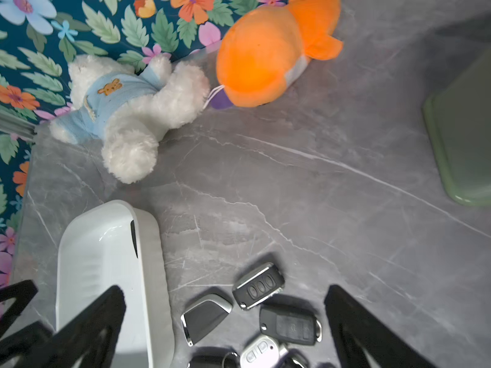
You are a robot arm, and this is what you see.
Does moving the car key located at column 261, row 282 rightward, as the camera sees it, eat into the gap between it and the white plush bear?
no
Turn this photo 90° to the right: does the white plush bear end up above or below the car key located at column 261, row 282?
above
